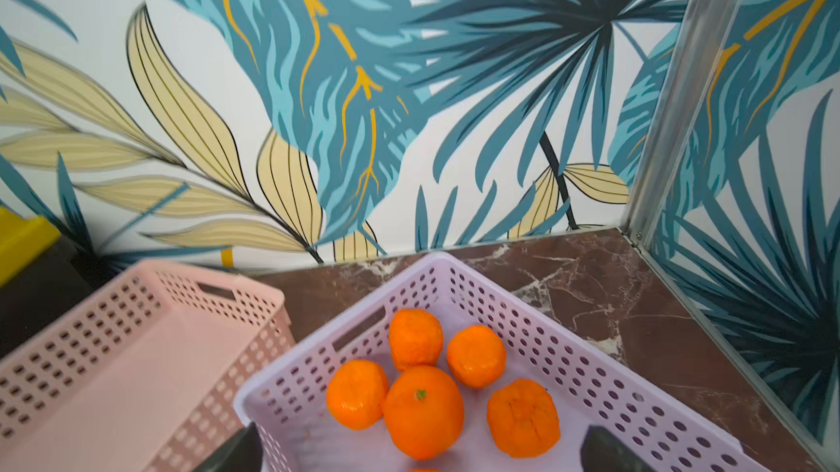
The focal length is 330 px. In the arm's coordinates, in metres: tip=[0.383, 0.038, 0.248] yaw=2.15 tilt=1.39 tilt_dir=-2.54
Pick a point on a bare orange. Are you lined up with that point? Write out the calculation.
Bare orange: at (357, 389)
Where the gripper would land if it went straight down: below the image
Error right in the image: about -0.080 m
Error up in the image: about 0.135 m
Image right, in the arm's axes = (cos(yaw), sin(yaw)) = (cos(2.15), sin(2.15)) = (-0.547, 0.837)
Image up, in the arm's axes = (-sin(yaw), cos(yaw)) = (-0.837, -0.547)
Move = error right * image right + error up * image up = -0.080 * (-0.547, 0.837) + 0.135 * (-0.837, -0.547) = (-0.069, -0.141) m
Goal = tip + move = (0.383, 0.038) + (-0.069, -0.141) = (0.314, -0.103) m
Length of the move = sqrt((-0.069)^2 + (-0.141)^2) = 0.157 m
Lined up (within 0.02 m)? 0.157 >= 0.02, so no
